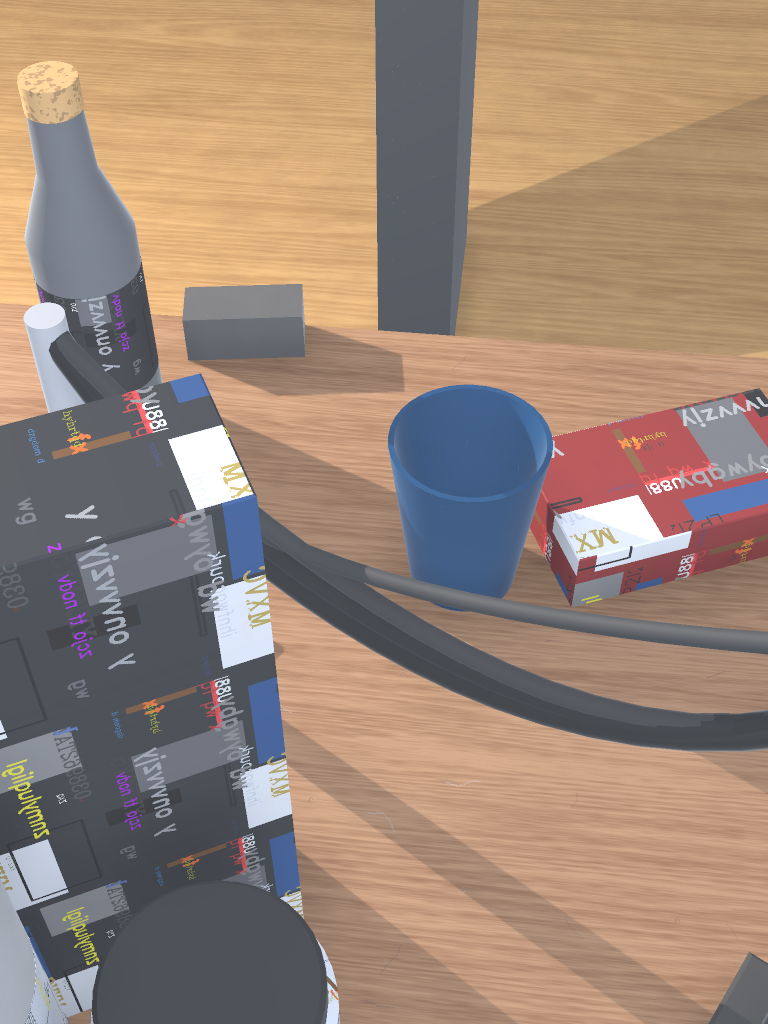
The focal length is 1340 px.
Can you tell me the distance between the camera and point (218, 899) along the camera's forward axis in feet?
1.554

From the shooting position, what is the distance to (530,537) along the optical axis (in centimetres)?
76.5

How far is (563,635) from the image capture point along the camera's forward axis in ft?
2.357

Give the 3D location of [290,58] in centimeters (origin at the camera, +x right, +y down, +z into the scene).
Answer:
(-19.0, -92.3, 271.9)

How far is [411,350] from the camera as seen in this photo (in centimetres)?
87.2

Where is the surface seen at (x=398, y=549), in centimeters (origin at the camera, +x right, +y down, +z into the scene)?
(0.8, 2.1, 75.9)

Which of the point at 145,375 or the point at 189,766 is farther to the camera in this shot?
the point at 145,375

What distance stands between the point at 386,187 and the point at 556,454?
1087mm

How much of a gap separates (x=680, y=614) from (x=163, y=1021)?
385 mm

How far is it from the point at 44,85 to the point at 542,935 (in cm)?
47.0

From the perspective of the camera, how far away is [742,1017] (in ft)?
1.858

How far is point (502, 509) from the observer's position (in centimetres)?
65.5

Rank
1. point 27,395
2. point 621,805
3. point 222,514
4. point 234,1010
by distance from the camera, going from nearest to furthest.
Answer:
1. point 222,514
2. point 234,1010
3. point 621,805
4. point 27,395

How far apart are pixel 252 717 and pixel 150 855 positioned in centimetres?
8.3

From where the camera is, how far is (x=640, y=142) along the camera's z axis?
251.3 cm

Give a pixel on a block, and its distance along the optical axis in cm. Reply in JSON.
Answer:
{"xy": [244, 322], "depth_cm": 84.4}

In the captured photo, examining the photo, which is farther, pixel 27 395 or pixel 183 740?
pixel 27 395

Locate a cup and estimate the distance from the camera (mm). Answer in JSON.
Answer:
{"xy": [468, 462], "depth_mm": 730}

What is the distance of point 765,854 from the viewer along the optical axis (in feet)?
2.076
